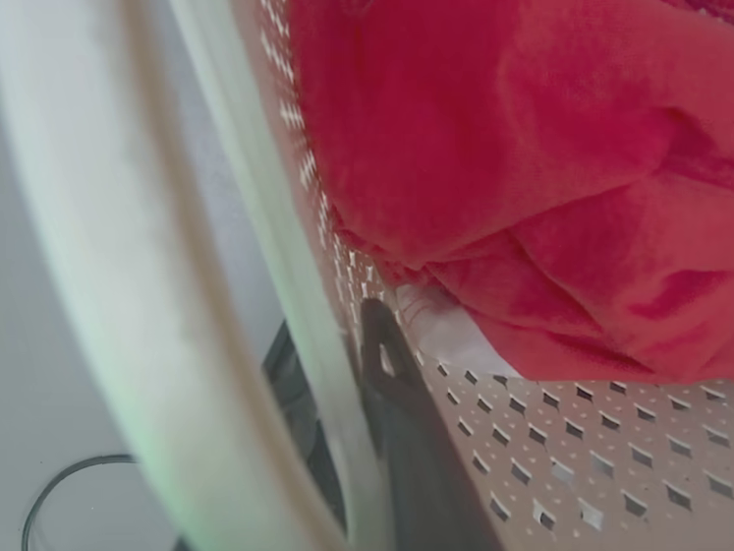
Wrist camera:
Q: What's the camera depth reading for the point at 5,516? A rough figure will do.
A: approx. 0.42 meters
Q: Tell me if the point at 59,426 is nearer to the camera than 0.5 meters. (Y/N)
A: Y
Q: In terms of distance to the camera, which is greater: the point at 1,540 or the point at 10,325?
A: the point at 1,540
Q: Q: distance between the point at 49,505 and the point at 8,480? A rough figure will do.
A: approx. 0.04 meters
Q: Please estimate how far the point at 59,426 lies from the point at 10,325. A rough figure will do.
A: approx. 0.09 meters
